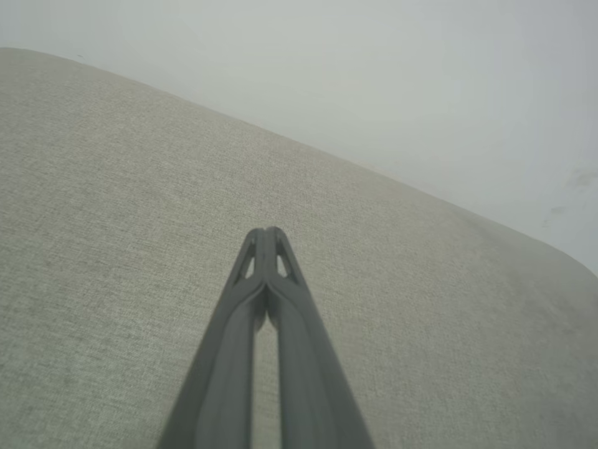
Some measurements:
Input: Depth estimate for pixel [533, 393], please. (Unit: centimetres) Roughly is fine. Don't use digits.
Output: Twenty-seven centimetres.
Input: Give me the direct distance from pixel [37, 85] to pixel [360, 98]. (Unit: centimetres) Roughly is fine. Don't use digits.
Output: Fifty-one centimetres.
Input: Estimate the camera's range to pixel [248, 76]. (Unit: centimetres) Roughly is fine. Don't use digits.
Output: Fifty-eight centimetres.
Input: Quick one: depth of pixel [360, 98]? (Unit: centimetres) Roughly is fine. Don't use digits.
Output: Sixty centimetres.
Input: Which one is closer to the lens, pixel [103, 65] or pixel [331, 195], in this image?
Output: Pixel [331, 195].
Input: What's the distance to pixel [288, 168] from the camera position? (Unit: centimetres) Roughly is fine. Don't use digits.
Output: Thirty-seven centimetres.
